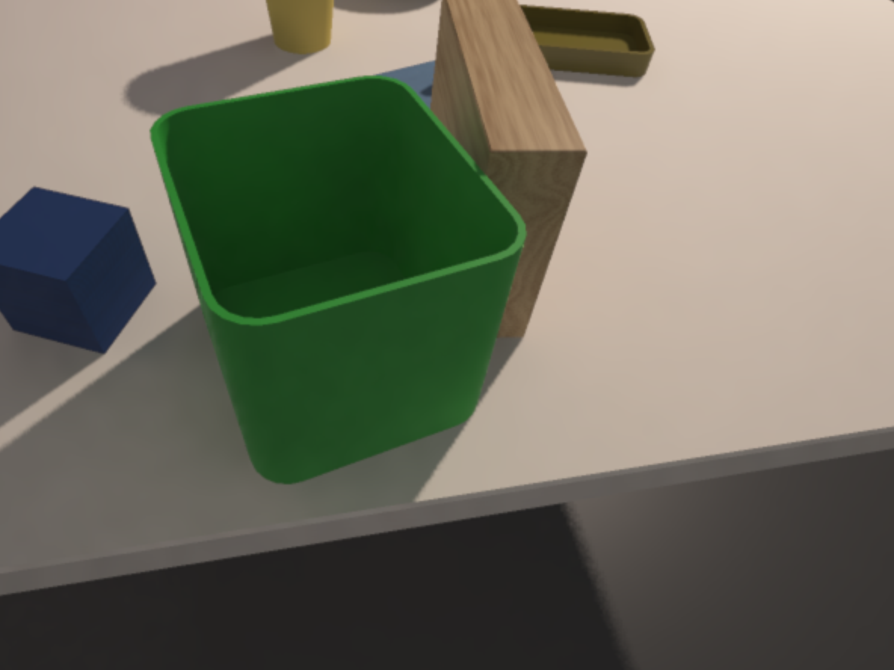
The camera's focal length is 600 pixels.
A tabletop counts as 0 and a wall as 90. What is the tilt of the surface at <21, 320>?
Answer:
90°
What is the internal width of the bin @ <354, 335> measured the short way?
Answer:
123mm
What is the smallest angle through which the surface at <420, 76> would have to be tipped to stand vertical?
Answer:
90°
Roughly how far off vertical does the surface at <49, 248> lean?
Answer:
90°
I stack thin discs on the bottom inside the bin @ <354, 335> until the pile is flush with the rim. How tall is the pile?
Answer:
119mm
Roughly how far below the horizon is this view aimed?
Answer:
50°
